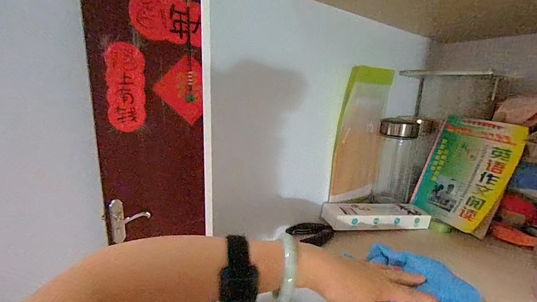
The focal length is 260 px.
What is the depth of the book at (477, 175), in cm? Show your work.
Endpoints: (502, 122), (453, 227)
True size ≈ 21.4 cm
Apparent size = sqrt((502 - 453)^2 + (227 - 122)^2) = 116 px
Depth = focal length * true size / apparent size = 260 * 21.4 / 116 = 48.0 cm
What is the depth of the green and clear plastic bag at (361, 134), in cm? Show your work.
Endpoints: (373, 66), (345, 201)
True size ≈ 26.6 cm
Apparent size = sqrt((373 - 345)^2 + (201 - 66)^2) = 138 px
Depth = focal length * true size / apparent size = 260 * 26.6 / 138 = 50.1 cm
